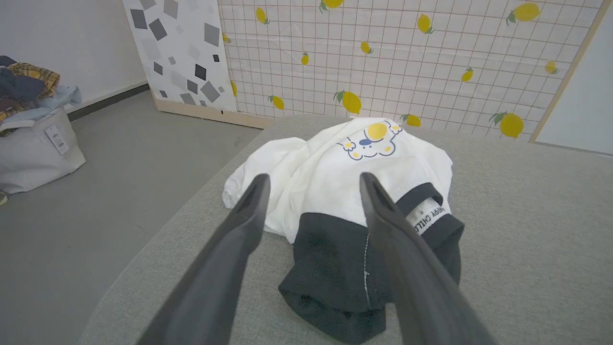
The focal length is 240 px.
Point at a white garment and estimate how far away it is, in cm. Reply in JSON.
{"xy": [313, 168], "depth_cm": 25.3}
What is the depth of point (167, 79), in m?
1.261
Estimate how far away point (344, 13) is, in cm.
83.0
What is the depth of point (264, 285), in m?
0.214
